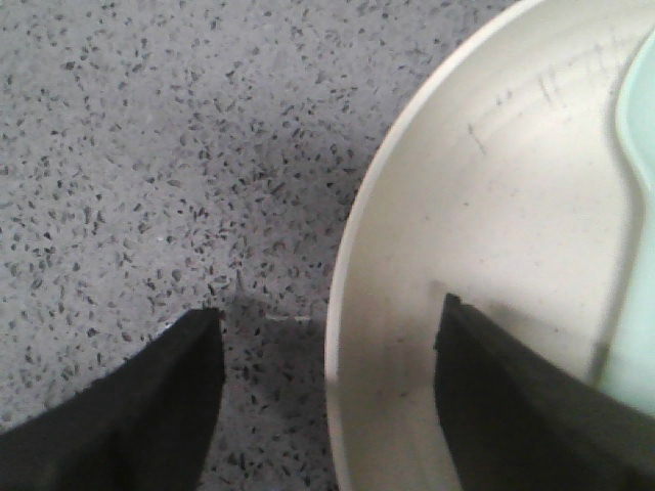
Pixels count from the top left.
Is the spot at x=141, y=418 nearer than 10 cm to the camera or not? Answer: Yep
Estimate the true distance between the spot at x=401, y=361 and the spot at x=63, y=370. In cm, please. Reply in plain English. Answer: ~9.2 cm
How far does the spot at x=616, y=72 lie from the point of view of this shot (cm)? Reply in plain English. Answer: 13.6 cm, roughly.
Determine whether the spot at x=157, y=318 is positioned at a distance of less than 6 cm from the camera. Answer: Nope
